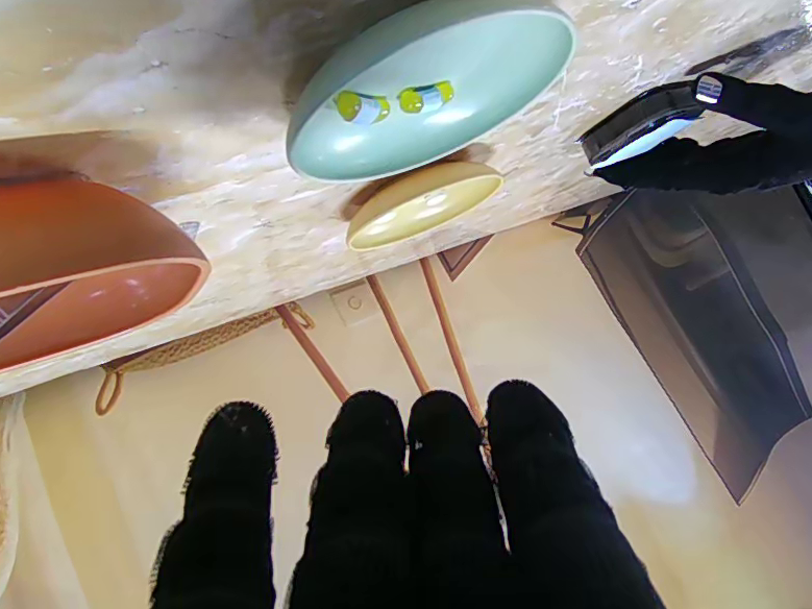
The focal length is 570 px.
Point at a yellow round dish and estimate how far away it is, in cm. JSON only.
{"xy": [448, 188], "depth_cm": 30.4}
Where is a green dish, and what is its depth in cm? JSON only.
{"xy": [444, 70], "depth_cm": 19.9}
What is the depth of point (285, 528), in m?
0.48
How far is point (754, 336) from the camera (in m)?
0.92
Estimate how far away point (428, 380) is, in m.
0.61
